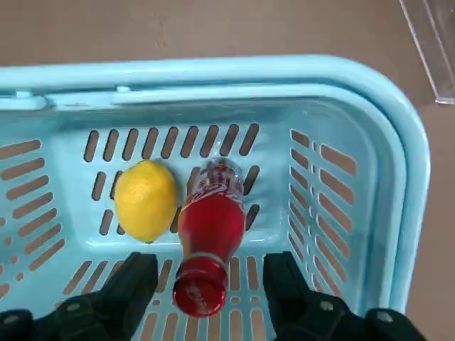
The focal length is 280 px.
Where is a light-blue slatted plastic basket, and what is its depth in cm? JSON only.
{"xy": [312, 71], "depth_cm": 11.3}
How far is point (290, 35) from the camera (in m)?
0.27
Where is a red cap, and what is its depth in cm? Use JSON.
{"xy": [201, 289], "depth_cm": 13.7}
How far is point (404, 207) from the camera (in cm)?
13.2
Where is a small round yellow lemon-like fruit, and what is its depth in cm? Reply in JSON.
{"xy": [145, 201], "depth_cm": 26.5}
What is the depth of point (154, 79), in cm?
11.4
